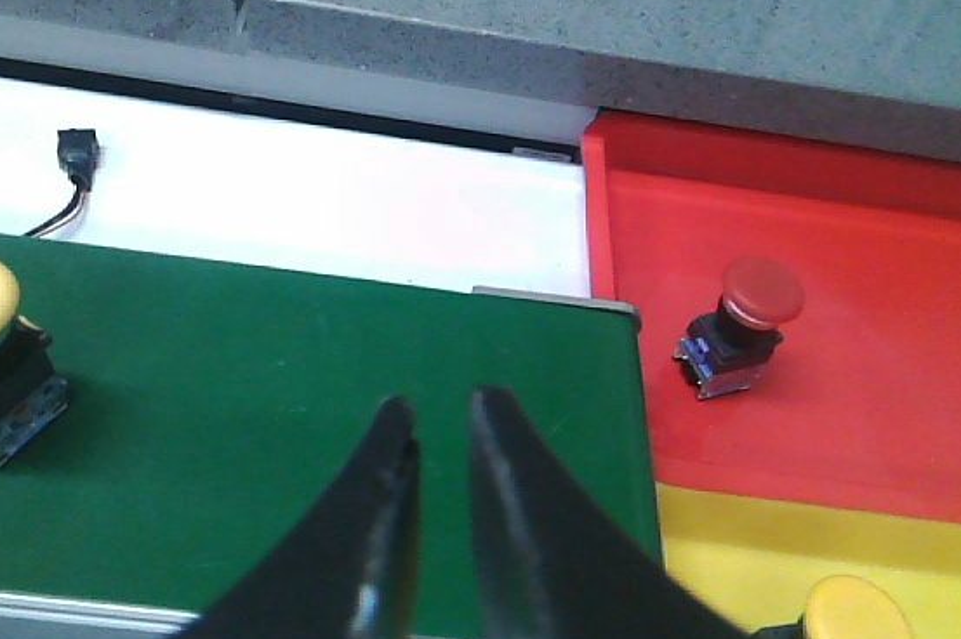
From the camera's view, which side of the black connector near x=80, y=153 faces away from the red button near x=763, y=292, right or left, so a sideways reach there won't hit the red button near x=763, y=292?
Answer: left
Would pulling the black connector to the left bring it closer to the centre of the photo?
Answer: no
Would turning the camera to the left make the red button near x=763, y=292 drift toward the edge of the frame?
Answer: yes
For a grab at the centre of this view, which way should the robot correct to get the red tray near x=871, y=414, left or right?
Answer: right
